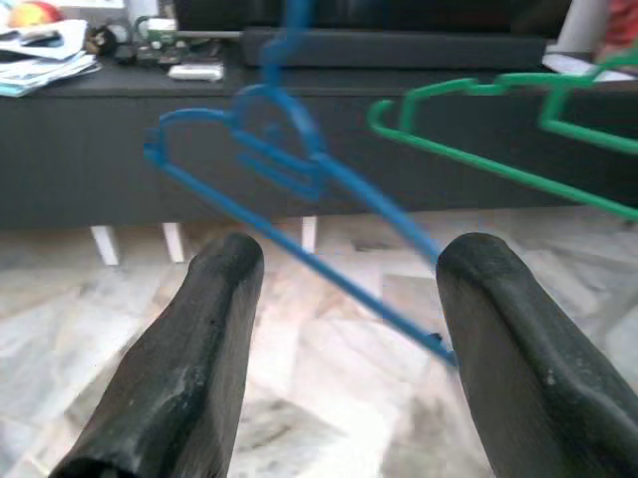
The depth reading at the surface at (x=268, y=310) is 101.0 cm.
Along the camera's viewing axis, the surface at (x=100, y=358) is 87.3 cm out.
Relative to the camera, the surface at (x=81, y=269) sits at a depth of 108.1 cm.
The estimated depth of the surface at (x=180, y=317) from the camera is 6.6 cm.
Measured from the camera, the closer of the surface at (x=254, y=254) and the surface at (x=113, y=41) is the surface at (x=254, y=254).
